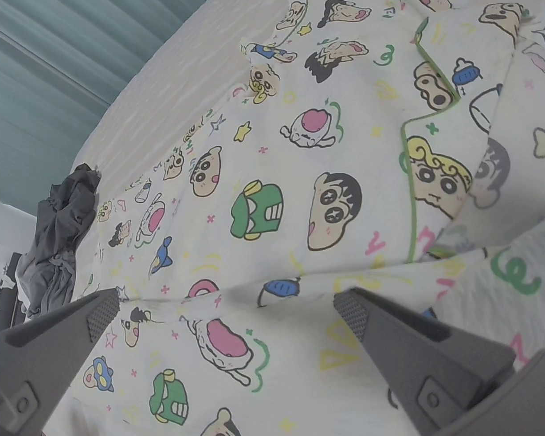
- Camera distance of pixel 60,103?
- The picture puts pixel 60,103 at a depth of 101.9 cm.
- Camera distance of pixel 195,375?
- The picture puts pixel 195,375 at a depth of 14.1 cm.
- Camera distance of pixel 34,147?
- The picture puts pixel 34,147 at a depth of 114.2 cm.
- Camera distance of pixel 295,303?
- The picture puts pixel 295,303 at a depth of 12.4 cm.
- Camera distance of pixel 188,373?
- The picture puts pixel 188,373 at a depth of 14.5 cm.
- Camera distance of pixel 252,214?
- The picture puts pixel 252,214 at a depth of 18.0 cm.
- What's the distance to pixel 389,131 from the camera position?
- The distance from the camera to pixel 389,131 is 12.9 cm.
